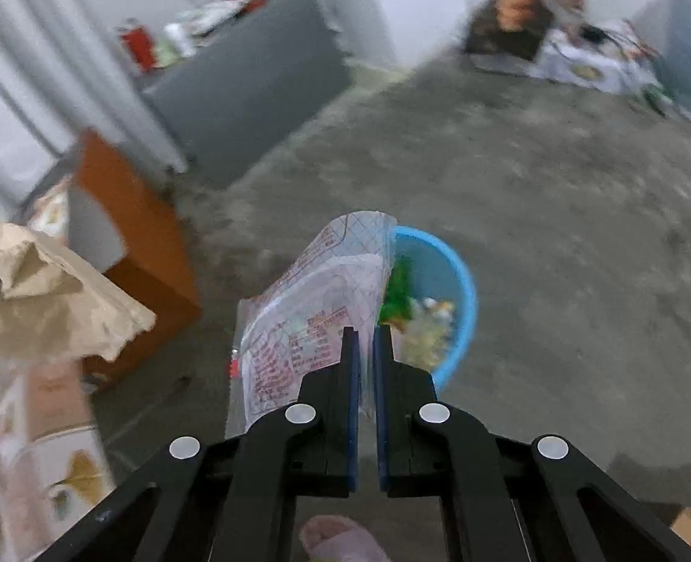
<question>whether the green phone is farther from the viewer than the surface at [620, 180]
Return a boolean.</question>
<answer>can't see any green phone</answer>
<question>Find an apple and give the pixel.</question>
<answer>not in this picture</answer>
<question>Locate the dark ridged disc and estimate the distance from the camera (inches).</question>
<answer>no dark ridged disc in this image</answer>
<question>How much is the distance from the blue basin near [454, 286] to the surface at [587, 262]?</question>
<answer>around 12.7 inches</answer>
